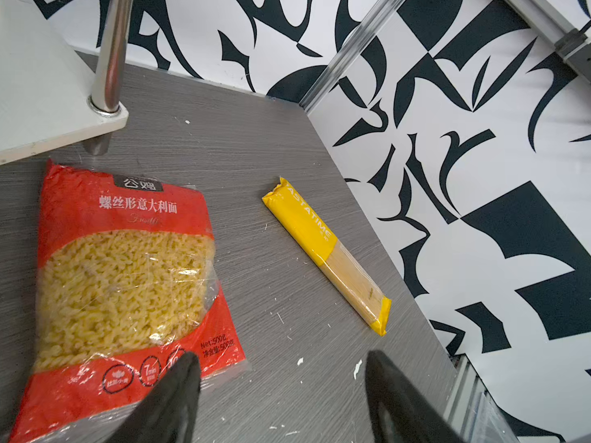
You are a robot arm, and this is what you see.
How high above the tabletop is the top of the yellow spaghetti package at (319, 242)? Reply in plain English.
It reaches 2.8 centimetres.
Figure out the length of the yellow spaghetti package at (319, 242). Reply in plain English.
Roughly 30.1 centimetres at its longest.
